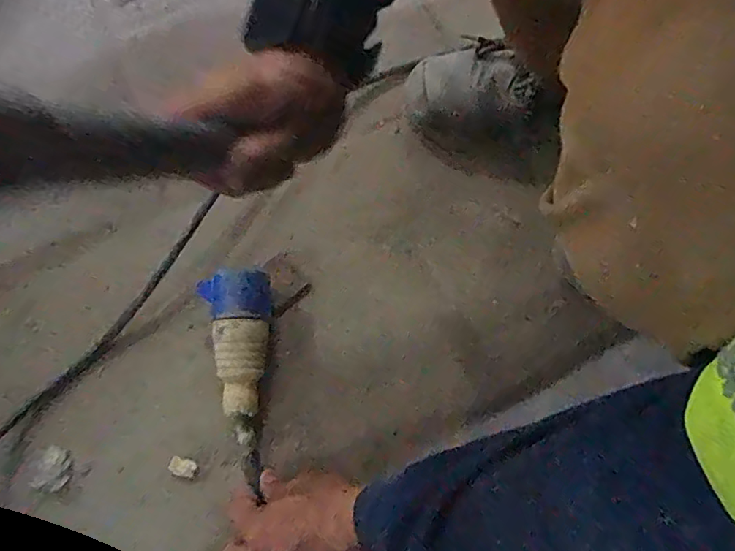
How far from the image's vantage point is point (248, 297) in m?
0.434

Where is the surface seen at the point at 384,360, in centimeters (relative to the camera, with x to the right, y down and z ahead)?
(1.6, 8.0, 48.2)

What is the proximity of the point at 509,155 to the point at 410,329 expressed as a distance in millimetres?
191

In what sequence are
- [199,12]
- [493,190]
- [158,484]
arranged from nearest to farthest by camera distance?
1. [158,484]
2. [493,190]
3. [199,12]

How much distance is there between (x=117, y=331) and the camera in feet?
1.546

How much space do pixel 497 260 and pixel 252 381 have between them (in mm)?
250

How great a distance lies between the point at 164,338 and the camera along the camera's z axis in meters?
0.478

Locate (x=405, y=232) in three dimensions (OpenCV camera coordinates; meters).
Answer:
(0.037, -0.043, 0.506)

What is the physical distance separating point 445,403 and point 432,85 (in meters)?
0.299

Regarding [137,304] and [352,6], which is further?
[137,304]

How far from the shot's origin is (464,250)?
1.634 ft

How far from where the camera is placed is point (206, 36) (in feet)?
1.923

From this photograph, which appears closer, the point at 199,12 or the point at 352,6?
the point at 352,6

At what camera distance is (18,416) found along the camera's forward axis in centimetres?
44.2

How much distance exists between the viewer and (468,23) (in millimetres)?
635

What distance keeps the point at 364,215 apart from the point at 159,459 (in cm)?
28.8

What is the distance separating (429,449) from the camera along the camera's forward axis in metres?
0.444

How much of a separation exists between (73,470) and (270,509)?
0.650ft

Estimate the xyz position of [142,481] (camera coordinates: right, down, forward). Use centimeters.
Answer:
(-19.2, 17.6, 43.9)

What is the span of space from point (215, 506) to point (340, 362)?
0.159 metres

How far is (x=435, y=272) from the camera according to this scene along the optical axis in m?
0.501

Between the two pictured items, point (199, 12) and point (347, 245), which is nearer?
point (347, 245)

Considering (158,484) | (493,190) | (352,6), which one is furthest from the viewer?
(493,190)
